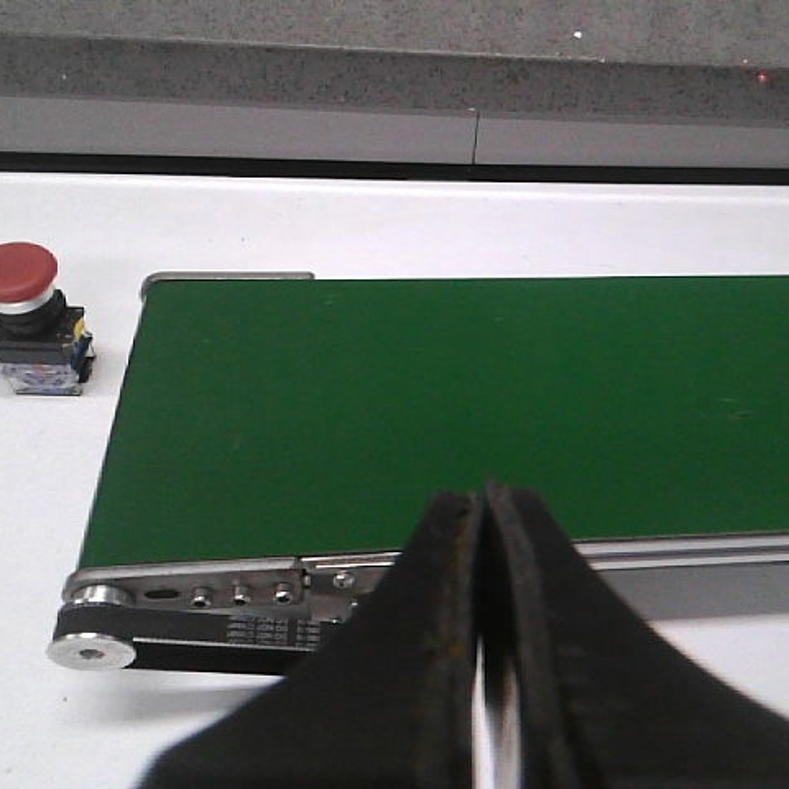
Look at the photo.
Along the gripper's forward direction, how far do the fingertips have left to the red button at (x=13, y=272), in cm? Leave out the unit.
27.0
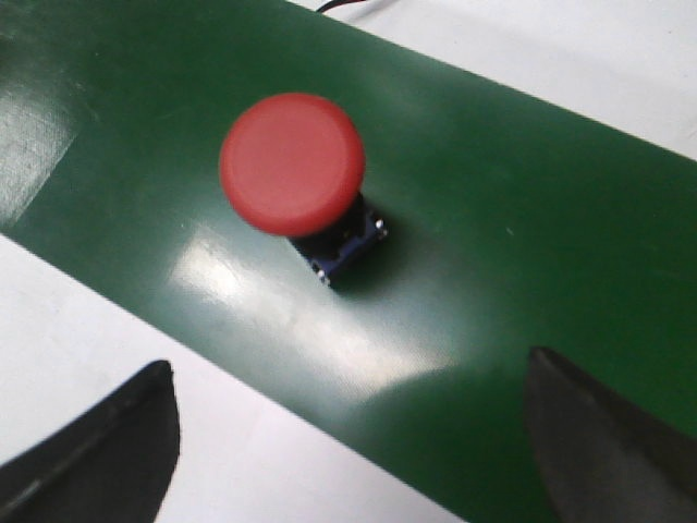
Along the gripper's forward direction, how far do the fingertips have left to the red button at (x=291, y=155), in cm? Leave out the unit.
3.3
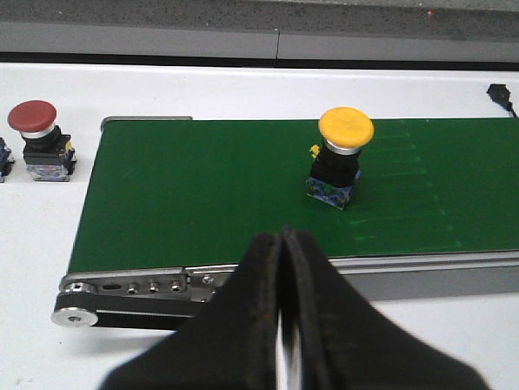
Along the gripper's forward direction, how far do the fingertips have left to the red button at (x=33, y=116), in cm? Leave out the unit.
26.9
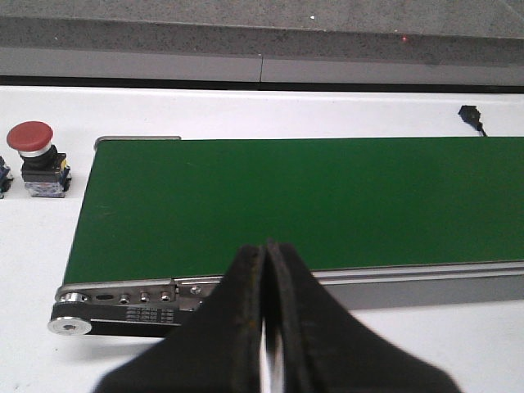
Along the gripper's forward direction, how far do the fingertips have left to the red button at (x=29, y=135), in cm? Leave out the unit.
27.0
